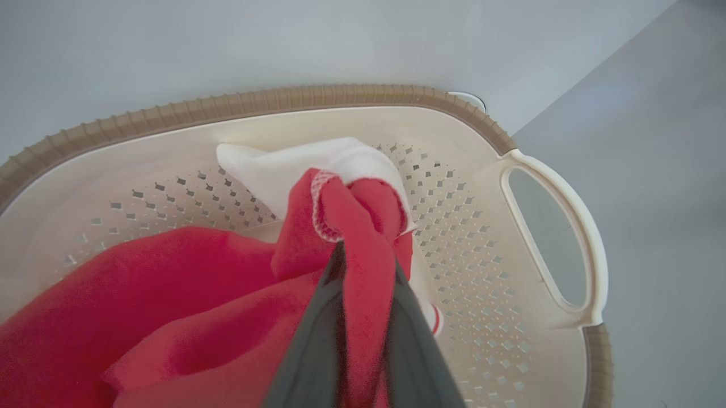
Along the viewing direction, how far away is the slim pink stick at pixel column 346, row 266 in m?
I can't tell, because I don't see any slim pink stick.
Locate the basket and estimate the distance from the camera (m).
column 255, row 102, 0.161 m
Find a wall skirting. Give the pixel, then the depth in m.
I don't see the wall skirting anywhere in the frame.
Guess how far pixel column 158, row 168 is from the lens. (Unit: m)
0.165 m
